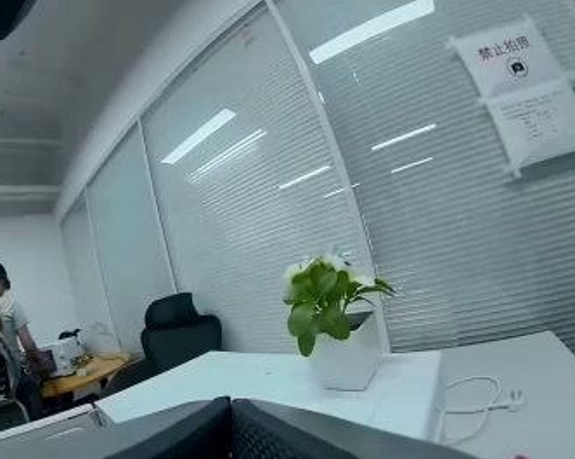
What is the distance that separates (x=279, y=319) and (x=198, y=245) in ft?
2.034

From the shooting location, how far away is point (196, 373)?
0.391m

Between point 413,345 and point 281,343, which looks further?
point 281,343

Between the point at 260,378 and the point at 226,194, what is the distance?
3.530 ft

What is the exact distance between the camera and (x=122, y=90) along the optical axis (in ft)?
5.789

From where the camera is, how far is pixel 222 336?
1.324 m

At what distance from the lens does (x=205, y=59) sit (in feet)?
4.442

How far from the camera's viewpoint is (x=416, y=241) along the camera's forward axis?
2.968 ft

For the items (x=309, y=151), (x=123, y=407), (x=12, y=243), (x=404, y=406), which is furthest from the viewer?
(x=12, y=243)

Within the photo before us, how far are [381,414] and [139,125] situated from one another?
2042 millimetres

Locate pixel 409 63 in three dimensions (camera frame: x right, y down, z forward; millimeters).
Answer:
(463, -606, 890)

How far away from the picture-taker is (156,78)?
1.542 meters

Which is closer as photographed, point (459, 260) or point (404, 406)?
point (404, 406)

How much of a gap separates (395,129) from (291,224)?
0.541 m

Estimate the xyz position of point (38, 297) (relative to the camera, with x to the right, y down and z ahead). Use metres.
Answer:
(-3.141, 0.796, 2.321)

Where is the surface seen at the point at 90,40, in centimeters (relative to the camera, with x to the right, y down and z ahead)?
(-181.8, -200.3, 190.0)

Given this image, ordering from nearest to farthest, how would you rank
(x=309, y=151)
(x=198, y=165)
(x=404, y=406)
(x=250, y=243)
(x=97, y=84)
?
(x=404, y=406) < (x=309, y=151) < (x=250, y=243) < (x=198, y=165) < (x=97, y=84)

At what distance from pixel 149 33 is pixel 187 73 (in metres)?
0.696

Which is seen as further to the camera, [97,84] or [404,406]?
[97,84]

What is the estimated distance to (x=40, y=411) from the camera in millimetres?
887

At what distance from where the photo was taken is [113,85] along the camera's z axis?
1834 mm

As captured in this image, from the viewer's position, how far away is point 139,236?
66.45 inches

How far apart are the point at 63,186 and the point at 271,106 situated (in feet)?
9.792
